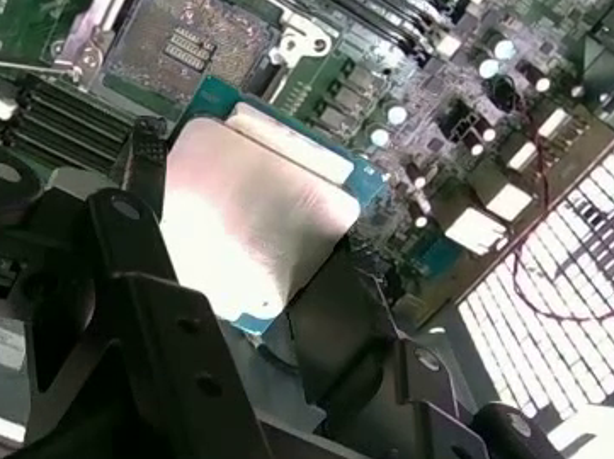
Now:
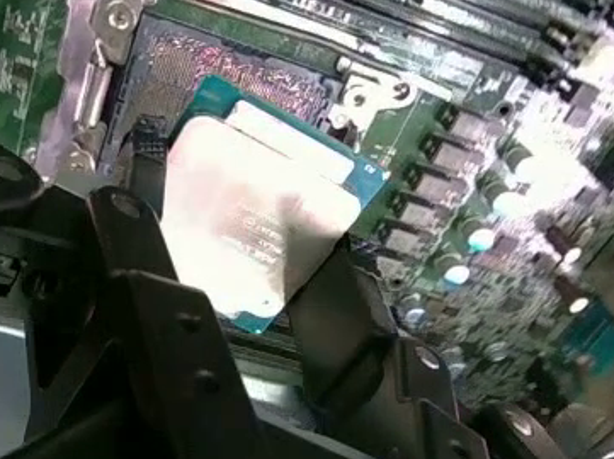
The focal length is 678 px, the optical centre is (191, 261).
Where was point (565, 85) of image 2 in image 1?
[422, 57]
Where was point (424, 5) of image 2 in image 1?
out of view
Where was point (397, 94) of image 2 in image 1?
[316, 46]
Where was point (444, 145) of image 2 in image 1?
[344, 88]
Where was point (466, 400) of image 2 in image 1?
hidden
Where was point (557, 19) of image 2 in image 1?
[425, 13]
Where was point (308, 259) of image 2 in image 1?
moved
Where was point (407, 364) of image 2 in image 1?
on the gripper
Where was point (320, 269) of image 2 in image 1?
on the gripper
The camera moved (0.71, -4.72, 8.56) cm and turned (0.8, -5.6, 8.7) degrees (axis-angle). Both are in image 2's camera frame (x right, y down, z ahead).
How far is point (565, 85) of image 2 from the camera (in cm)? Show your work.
Same point in image 1: (422, 57)
Lens distortion: small
With the camera's turn undone = (422, 57) rotated by (-0.8, 5.6, -8.7) degrees = (463, 21)
Shift in x = 463 - 565 = -102 px
Pixels from centre = 463 - 191 = 272 px
Depth = (focal length * move right - pixels from centre * move ahead) / shift = (678 * 0.71 - 272 * 8.56) / (-102) = (481.38 - 2328.32) / (-102) = -1846.94 / (-102) = 18.1 cm
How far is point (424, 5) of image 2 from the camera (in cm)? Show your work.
Same point in image 1: out of view, so can't triangulate
Depth by eye ≈ 17.8 cm
